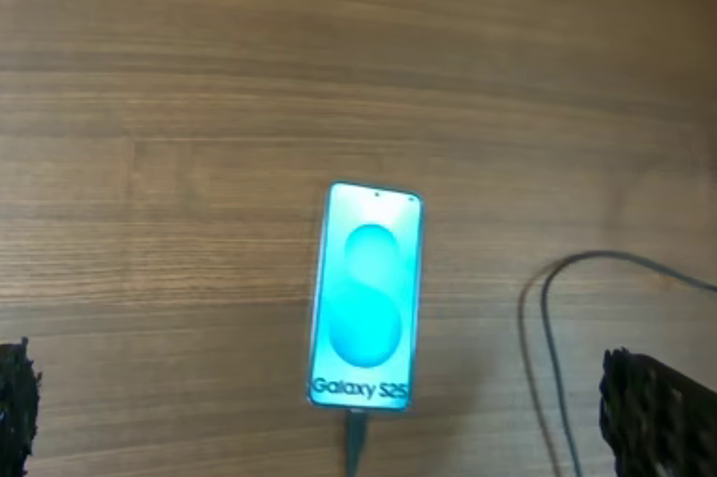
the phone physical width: 7.2cm
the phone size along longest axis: 14.4cm
